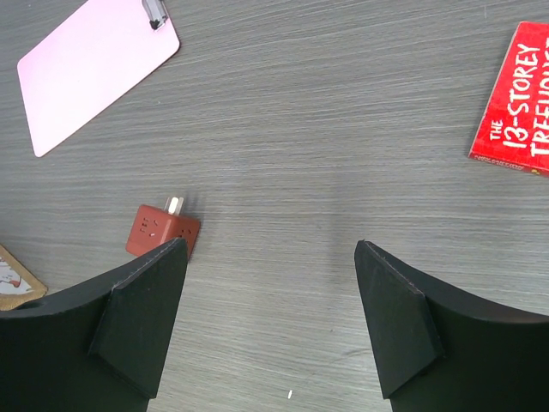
Question: the depth at the point at x=254, y=77, in m? Digits only.
Answer: 0.424

Question: Which sits further from the lens, the point at x=319, y=36 or the point at x=102, y=200?
Answer: point at x=102, y=200

Question: From the viewpoint of this shot, is the point at x=151, y=392 under 0.2 meters away?
Answer: yes

Question: camera to the point at x=138, y=170 distance pls
(Unit: m) Digits only.
Answer: 0.467

Question: Estimate the camera's range to the point at x=235, y=169. (Unit: m) Digits only.
Answer: 0.411

Question: Is the gap between the camera and the point at x=284, y=291 smaller than 0.2 meters?
Answer: no

